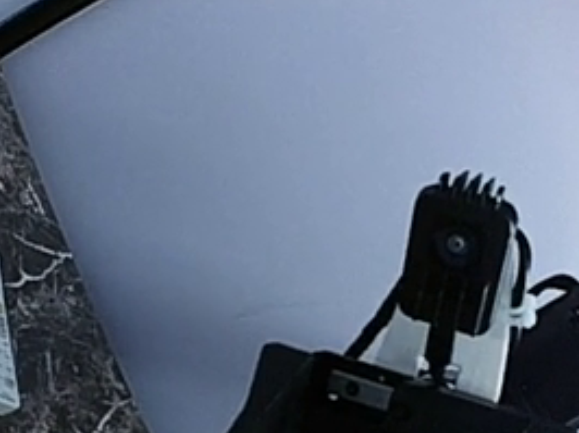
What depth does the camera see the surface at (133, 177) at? Depth: 90 cm.
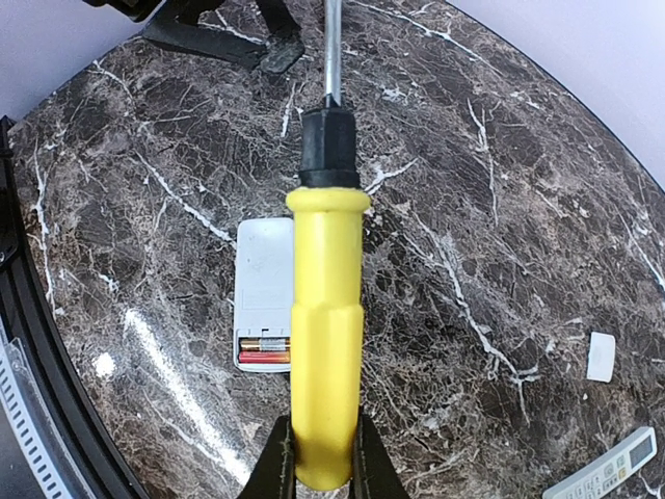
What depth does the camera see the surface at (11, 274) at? Depth: 32 cm.
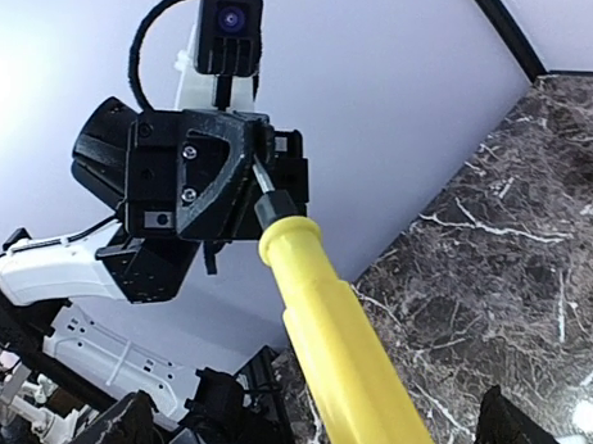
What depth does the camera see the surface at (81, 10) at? Depth: 55 cm.
